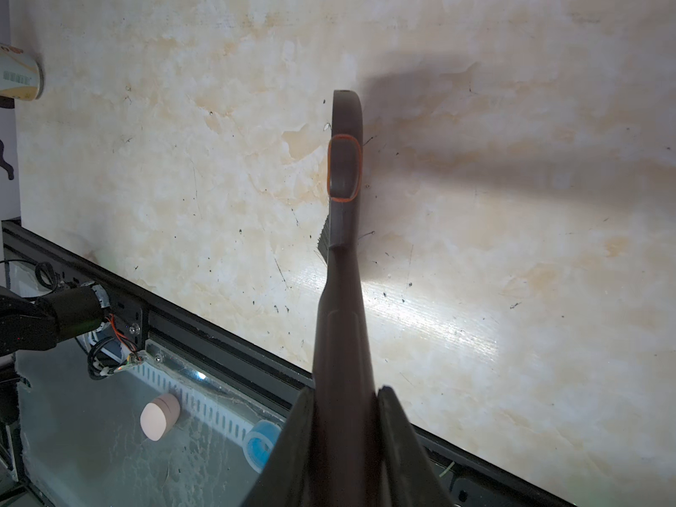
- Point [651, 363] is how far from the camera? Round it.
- roughly 19cm
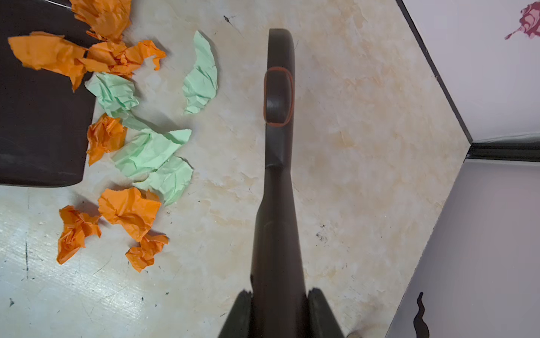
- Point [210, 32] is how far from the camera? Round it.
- roughly 31cm
